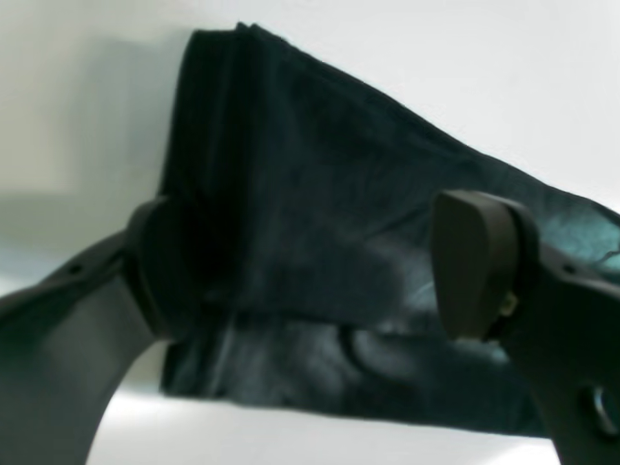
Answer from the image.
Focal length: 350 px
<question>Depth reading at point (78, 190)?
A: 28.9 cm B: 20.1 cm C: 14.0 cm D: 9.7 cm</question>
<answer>C</answer>
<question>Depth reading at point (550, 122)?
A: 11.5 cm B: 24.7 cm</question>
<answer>B</answer>
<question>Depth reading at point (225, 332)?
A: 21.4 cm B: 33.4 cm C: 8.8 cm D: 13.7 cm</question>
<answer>D</answer>
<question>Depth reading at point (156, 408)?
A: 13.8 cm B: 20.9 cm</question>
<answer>A</answer>
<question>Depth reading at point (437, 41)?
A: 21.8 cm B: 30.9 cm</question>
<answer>A</answer>
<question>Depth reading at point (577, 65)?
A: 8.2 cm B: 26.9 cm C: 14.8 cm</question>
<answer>B</answer>
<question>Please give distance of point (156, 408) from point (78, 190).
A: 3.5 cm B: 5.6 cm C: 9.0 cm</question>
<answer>C</answer>
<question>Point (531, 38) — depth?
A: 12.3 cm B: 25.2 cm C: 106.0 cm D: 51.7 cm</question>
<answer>B</answer>
